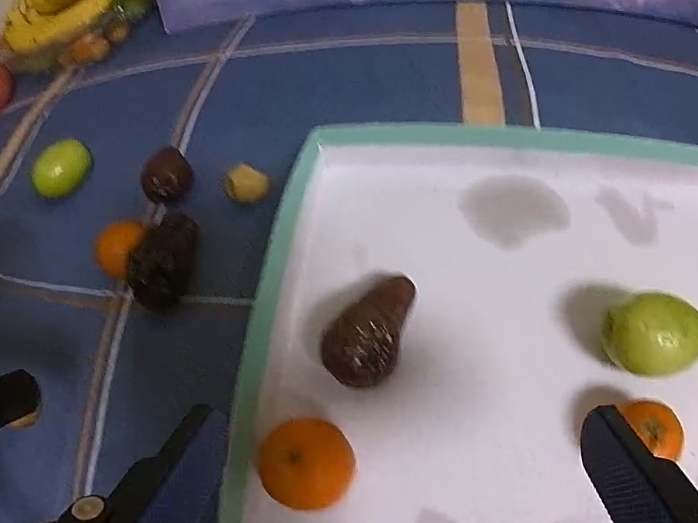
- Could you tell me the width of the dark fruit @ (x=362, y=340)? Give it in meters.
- 0.029 m
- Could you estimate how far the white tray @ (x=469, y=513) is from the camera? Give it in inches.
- 7.0 in
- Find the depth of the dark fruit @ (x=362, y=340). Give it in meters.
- 0.189 m
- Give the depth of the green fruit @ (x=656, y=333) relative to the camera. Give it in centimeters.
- 17.4 cm
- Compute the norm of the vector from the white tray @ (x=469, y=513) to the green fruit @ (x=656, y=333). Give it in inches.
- 4.2 in
